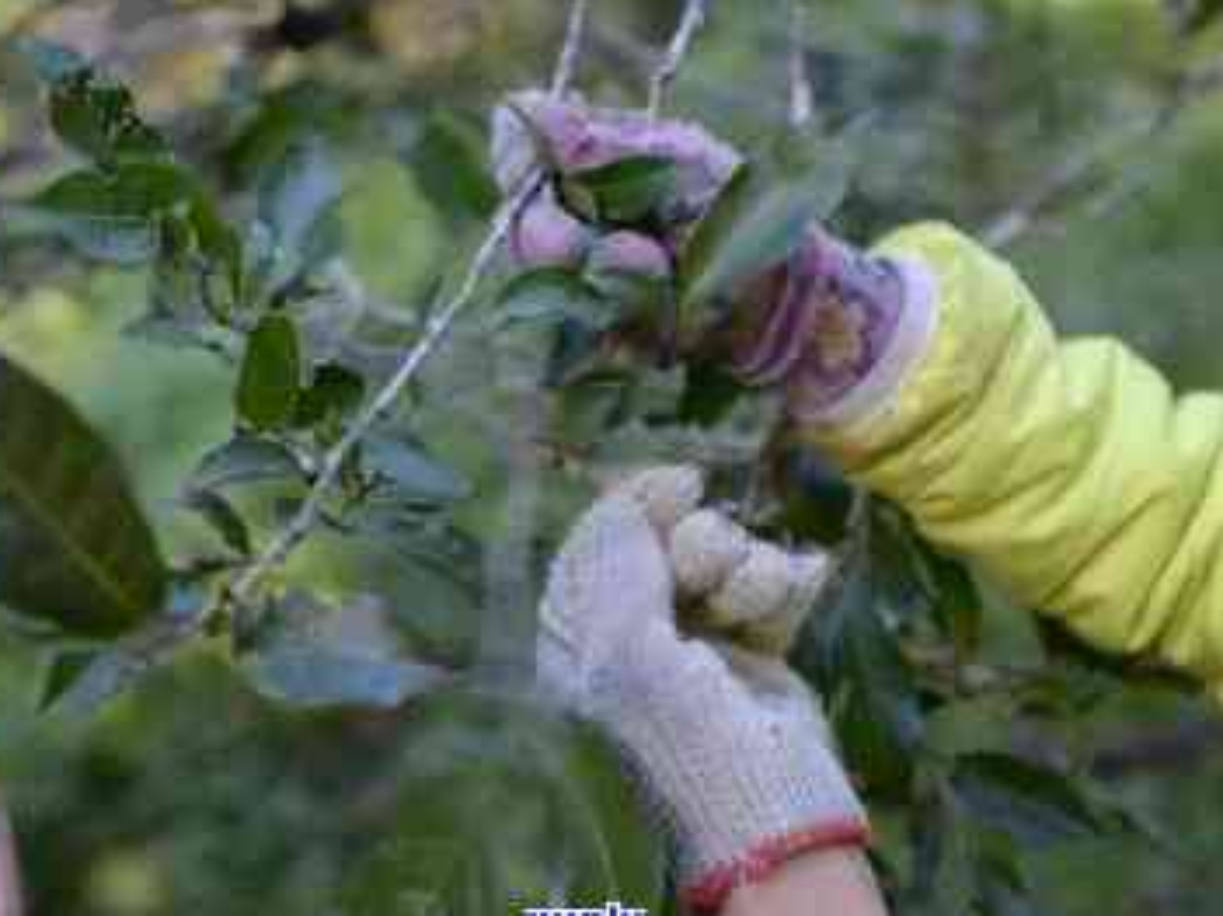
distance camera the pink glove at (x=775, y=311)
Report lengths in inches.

62.0 in

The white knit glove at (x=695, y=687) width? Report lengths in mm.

108 mm

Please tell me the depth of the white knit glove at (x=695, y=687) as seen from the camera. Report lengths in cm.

146.6 cm

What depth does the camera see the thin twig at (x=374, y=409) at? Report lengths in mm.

1392 mm

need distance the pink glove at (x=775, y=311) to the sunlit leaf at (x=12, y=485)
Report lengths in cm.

37.4 cm

